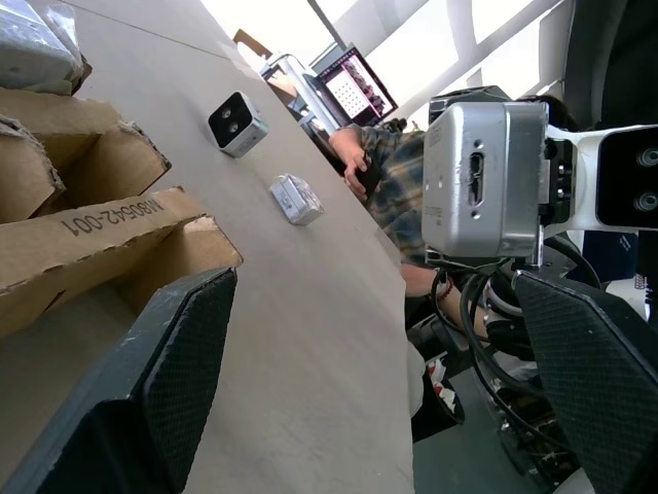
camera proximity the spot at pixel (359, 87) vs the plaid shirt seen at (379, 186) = The plaid shirt seen at (379, 186).
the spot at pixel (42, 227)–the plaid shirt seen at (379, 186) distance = 98.2 cm.
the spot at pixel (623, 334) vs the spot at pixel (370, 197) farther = The spot at pixel (370, 197).
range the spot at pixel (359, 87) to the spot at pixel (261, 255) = 136.7 cm.
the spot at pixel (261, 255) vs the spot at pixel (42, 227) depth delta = 17.9 cm.
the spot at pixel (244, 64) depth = 59.5 cm.
